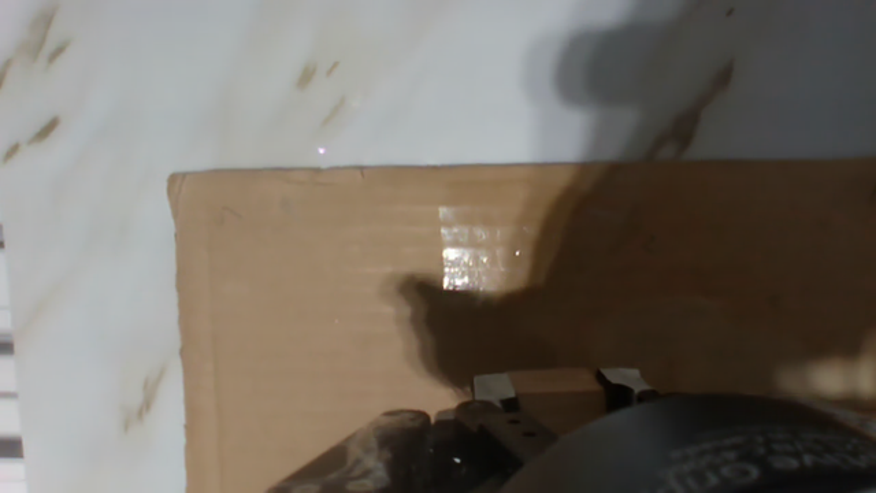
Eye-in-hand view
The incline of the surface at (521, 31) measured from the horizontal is 0°.
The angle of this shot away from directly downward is 7°.
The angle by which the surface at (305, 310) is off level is 1°.
